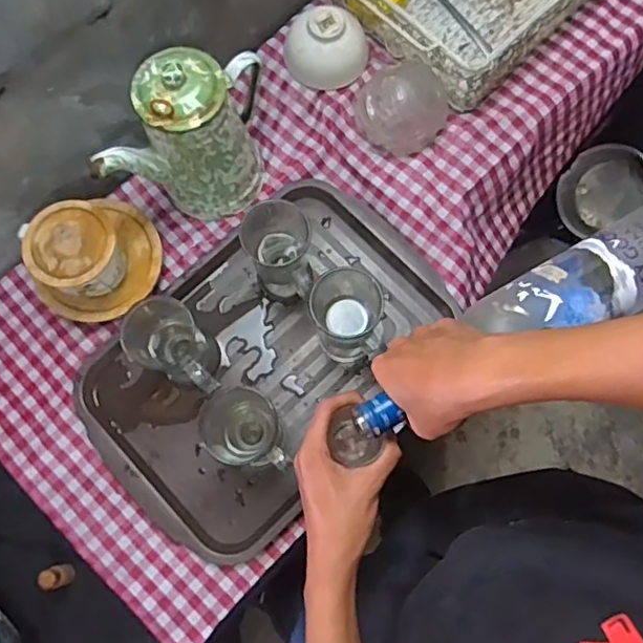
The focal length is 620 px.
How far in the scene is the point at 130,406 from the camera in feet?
2.484

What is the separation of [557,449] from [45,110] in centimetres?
127.3

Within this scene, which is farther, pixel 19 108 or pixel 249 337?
pixel 249 337

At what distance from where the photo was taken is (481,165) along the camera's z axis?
2.540 ft

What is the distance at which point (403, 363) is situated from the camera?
0.464 metres

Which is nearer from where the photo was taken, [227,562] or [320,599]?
[320,599]

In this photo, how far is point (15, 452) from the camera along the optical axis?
0.755 m

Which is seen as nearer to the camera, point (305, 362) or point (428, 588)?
point (428, 588)

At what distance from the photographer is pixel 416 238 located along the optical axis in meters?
0.773

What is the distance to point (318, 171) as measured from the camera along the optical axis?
81.7cm

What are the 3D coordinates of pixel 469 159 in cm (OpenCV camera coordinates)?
(18.9, -20.7, 77.7)

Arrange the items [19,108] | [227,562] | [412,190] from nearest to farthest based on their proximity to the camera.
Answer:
[19,108]
[227,562]
[412,190]

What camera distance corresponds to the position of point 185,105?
62.5 cm

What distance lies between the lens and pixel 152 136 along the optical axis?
0.678 m

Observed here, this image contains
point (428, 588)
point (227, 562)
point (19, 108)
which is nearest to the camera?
point (428, 588)

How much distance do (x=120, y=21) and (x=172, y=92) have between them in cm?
10.7

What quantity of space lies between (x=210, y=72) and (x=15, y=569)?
1.905 feet

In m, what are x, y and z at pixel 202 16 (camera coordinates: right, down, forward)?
(-0.139, -0.362, 0.727)

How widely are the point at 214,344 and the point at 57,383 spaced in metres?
0.196

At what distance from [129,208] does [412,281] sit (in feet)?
1.227

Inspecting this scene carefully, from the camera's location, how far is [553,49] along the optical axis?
2.643 ft

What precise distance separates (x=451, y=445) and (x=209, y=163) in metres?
0.998

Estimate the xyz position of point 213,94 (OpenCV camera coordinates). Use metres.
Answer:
(-0.111, -0.235, 0.636)
